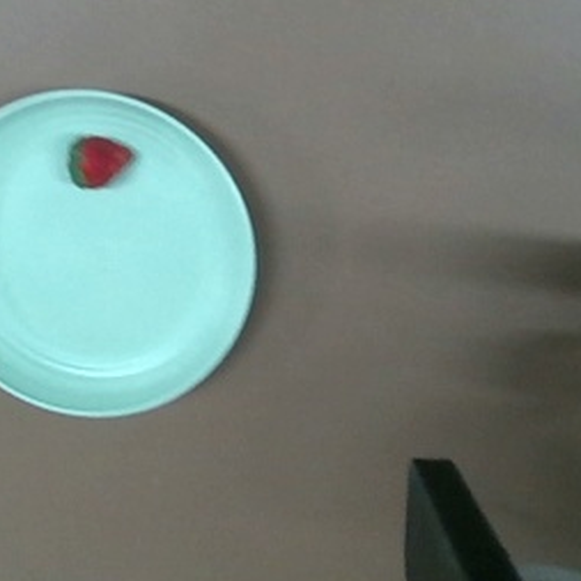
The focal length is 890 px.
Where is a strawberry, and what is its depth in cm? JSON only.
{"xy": [102, 164], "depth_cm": 51.0}
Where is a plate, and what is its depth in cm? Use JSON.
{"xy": [63, 301], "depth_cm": 55.2}
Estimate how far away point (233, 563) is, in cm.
57.8
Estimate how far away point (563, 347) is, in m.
0.530
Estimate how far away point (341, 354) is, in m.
0.545
